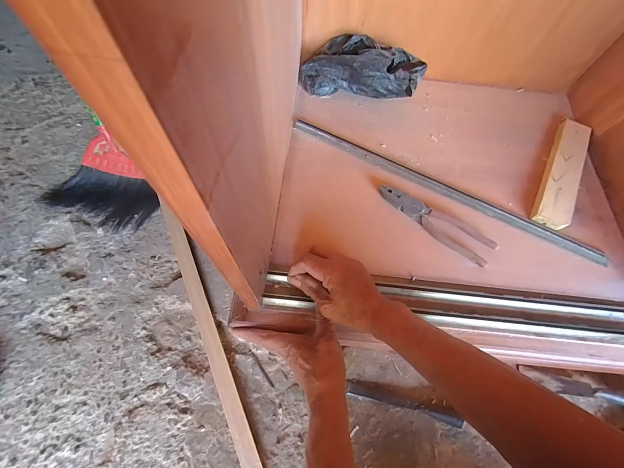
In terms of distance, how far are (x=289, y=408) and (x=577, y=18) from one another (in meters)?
0.827

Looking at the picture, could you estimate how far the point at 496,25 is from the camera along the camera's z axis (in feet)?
1.708

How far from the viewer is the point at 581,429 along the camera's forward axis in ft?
0.740

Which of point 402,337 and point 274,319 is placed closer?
point 402,337

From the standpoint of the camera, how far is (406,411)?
18.43 inches

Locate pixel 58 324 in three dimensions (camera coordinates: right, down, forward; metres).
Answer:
(-0.447, 0.159, 0.510)

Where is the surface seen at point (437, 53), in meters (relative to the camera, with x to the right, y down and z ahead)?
(0.246, -0.355, 0.568)

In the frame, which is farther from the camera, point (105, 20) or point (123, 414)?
point (123, 414)

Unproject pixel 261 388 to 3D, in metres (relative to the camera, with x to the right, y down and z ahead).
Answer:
(-0.085, 0.260, 0.486)

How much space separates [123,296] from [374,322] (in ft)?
1.520

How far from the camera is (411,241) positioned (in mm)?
453

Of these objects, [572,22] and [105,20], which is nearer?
[105,20]

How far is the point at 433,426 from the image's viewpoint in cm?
46.5

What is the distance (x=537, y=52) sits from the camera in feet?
1.813

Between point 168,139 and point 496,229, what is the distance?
0.496 m

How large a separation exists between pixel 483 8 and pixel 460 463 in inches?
29.41

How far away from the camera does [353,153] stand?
0.519 m

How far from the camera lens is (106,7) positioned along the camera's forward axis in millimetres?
69

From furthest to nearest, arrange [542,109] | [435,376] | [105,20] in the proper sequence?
[542,109]
[435,376]
[105,20]

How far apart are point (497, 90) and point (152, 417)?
89.2 centimetres

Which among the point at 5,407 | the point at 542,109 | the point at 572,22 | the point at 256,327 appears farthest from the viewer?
the point at 542,109

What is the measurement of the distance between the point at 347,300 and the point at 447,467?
13.19 inches

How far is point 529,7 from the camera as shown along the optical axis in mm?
492
